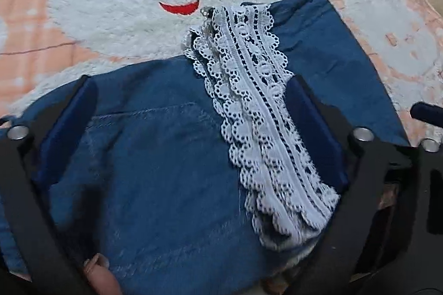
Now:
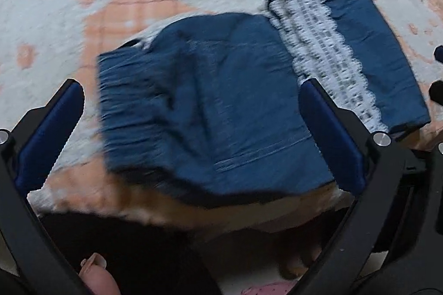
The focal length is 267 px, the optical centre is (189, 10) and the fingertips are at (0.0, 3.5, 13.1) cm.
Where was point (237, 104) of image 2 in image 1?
[134, 199]
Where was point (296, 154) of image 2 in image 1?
[219, 253]
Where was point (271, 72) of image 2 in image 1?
[188, 145]
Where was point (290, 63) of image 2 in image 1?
[218, 128]
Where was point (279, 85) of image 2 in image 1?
[201, 161]
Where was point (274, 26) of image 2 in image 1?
[198, 74]
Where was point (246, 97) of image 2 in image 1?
[148, 187]
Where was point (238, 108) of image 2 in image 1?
[135, 205]
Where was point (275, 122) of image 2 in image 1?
[192, 214]
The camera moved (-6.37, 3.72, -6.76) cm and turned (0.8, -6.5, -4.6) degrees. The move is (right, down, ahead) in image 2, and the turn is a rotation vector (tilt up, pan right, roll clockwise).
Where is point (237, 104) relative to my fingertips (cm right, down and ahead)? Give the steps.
Same point in image 1: (134, 199)
Lens distortion: too large to triangulate
Depth by eye ≈ 19.0 cm
Right of the camera ≈ 3.7 cm
Down from the camera ≈ 7.1 cm
Offset = (right, down, depth) - fingertips = (3.7, 7.1, 19.0) - (0.0, 3.5, 13.1) = (3.7, 3.6, 5.9) cm
Is that point where the fingertips would close? no
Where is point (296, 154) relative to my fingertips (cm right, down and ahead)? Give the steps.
Same point in image 1: (219, 253)
Lens distortion: too large to triangulate
Depth by eye ≈ 17.0 cm
Right of the camera ≈ 8.2 cm
Down from the camera ≈ 11.0 cm
Offset = (right, down, depth) - fingertips = (8.2, 11.0, 17.0) - (0.0, 3.5, 13.1) = (8.2, 7.5, 3.9) cm
Is that point where the fingertips would close? no
